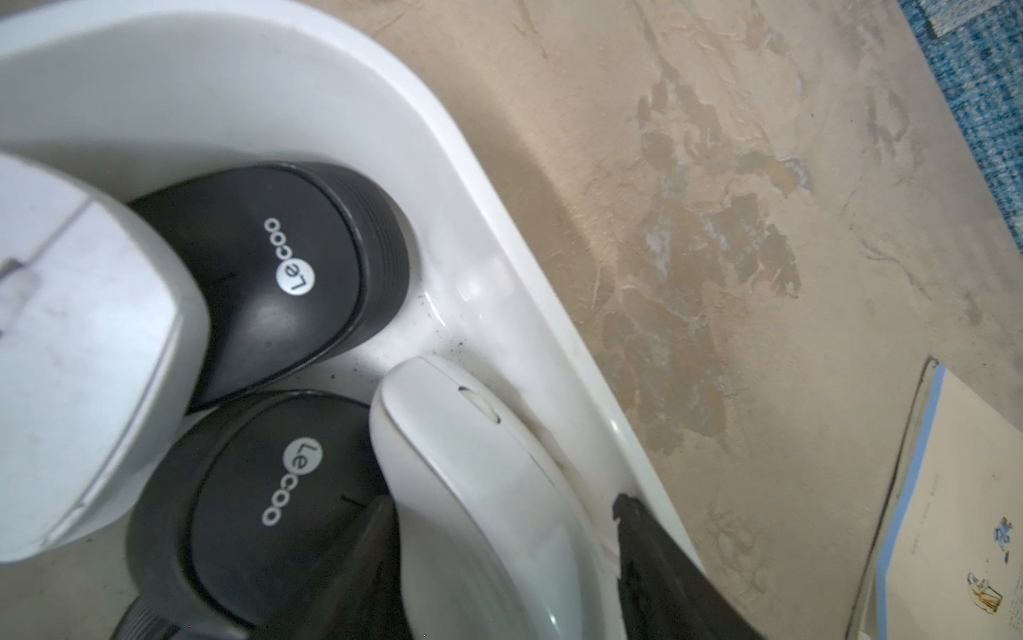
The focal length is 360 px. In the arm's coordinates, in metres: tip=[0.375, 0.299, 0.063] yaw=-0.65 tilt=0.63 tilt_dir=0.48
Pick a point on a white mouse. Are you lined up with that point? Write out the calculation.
White mouse: at (530, 527)
Going straight down, the gripper lands at: (507, 522)
Error right in the image ≈ 0.001 m
Error up in the image ≈ 0.006 m
Image right, in the arm's axes = (cos(yaw), sin(yaw)) = (cos(-0.65), sin(-0.65)) = (0.796, -0.605)
Image up, in the arm's axes = (-sin(yaw), cos(yaw)) = (0.605, 0.796)
Move = error right * image right + error up * image up = 0.001 * (0.796, -0.605) + 0.006 * (0.605, 0.796) = (0.004, 0.004) m
New position = tip + move = (0.375, 0.299) + (0.004, 0.004) = (0.379, 0.303) m
Distance to move = sqrt(0.004^2 + 0.004^2) = 0.006 m
Lined up (within 0.02 m)? 0.006 < 0.02, so yes
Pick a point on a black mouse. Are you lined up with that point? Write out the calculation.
Black mouse: at (285, 238)
Going straight down, the gripper lands at: (507, 522)
Error right in the image ≈ -0.060 m
Error up in the image ≈ 0.071 m
Image right, in the arm's axes = (cos(yaw), sin(yaw)) = (cos(-0.65), sin(-0.65)) = (0.796, -0.605)
Image up, in the arm's axes = (-sin(yaw), cos(yaw)) = (0.605, 0.796)
Move = error right * image right + error up * image up = -0.060 * (0.796, -0.605) + 0.071 * (0.605, 0.796) = (-0.005, 0.093) m
New position = tip + move = (0.375, 0.299) + (-0.005, 0.093) = (0.370, 0.392) m
Distance to move = sqrt((-0.005)^2 + 0.093^2) = 0.093 m
Lined up (within 0.02 m)? 0.093 >= 0.02, so no
